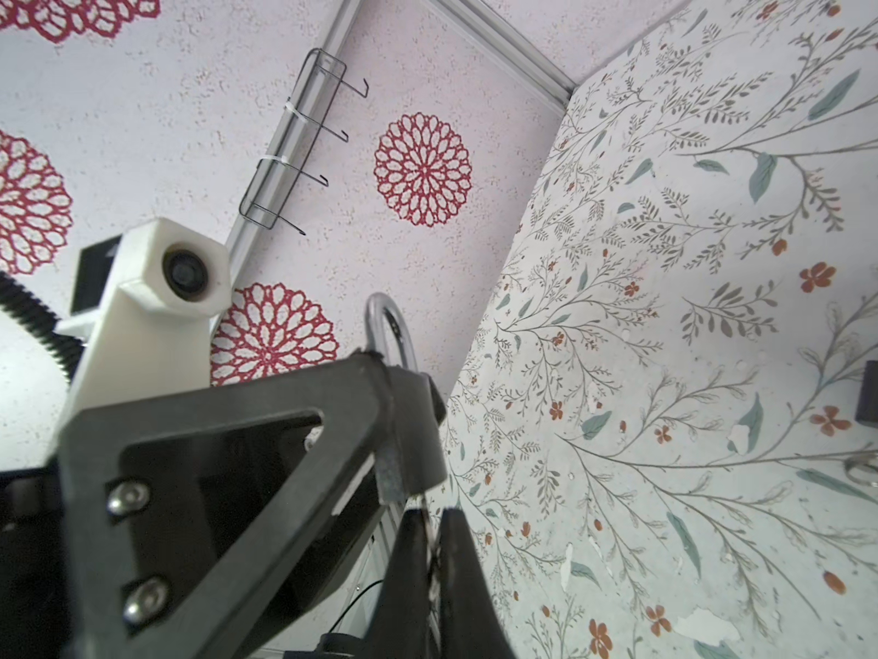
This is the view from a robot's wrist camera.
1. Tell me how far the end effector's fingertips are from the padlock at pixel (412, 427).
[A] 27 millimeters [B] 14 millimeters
[A] 27 millimeters
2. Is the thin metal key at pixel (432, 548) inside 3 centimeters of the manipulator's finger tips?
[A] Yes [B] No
[A] Yes
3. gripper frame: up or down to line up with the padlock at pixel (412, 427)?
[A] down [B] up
[B] up
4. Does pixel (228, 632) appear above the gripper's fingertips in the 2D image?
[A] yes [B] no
[B] no
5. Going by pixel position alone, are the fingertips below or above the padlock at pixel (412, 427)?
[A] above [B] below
[B] below
